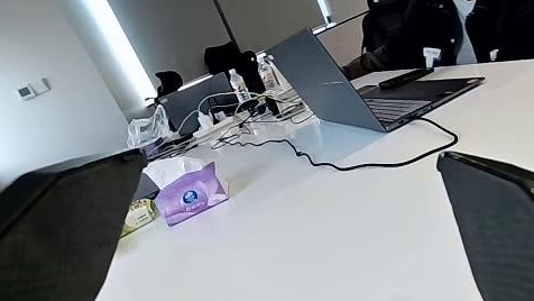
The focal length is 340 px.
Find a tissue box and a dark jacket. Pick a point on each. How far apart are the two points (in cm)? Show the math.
Tissue box: at (199, 190), depth ≈ 66.0 cm
Dark jacket: at (517, 19), depth ≈ 90.9 cm
Difference in the image plane ≈ 88.3 cm
Depth difference = 90.9 - 66.0 = 24.9 cm
Total distance = sqrt(difference in the image plane^2 + depth difference^2) = sqrt(88.3^2 + 24.9^2) = 91.7 cm
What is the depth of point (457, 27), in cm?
105.6
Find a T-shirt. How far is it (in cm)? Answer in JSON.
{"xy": [465, 57], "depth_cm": 104.9}
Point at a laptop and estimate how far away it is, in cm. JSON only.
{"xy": [303, 58], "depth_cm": 74.6}
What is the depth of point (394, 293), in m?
0.310
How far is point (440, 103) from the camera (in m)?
0.747
